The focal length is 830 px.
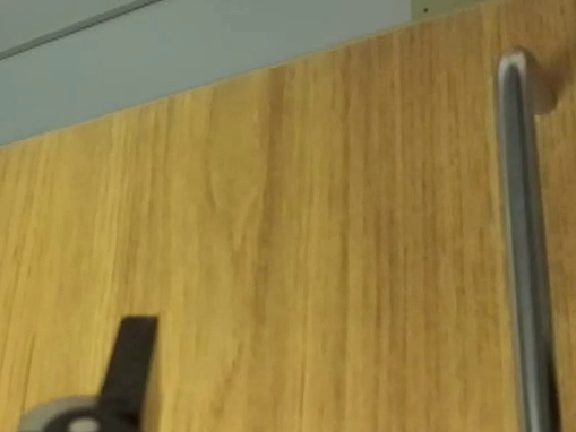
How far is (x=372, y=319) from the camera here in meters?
0.217

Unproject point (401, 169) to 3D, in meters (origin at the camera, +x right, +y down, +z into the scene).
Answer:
(0.030, -0.013, 0.230)

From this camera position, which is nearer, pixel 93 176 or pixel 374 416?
pixel 374 416

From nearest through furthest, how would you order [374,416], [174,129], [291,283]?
1. [374,416]
2. [291,283]
3. [174,129]

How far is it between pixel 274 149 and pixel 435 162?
0.052 m

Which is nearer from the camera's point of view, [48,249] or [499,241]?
[499,241]

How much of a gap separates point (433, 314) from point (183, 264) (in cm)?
8.2

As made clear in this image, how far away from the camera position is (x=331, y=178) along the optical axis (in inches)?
9.48

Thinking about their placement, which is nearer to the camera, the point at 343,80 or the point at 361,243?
the point at 361,243

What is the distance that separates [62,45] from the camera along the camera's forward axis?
0.931 m

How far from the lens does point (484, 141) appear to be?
221 mm

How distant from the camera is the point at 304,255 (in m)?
0.235

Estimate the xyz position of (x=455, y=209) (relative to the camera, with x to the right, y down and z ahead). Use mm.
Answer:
(43, -2, 218)

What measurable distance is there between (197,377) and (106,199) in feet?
0.255

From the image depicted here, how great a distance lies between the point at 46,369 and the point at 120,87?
24.93 inches

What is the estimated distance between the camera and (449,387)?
0.202 meters

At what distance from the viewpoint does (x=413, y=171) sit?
0.228m

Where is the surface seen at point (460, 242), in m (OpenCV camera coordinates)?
(0.043, 0.007, 0.214)

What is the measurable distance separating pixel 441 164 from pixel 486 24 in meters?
0.042

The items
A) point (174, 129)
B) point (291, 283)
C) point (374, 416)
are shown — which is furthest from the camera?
point (174, 129)

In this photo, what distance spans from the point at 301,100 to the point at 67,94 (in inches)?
27.48

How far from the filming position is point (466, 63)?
0.765ft

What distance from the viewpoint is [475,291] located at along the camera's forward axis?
0.681ft
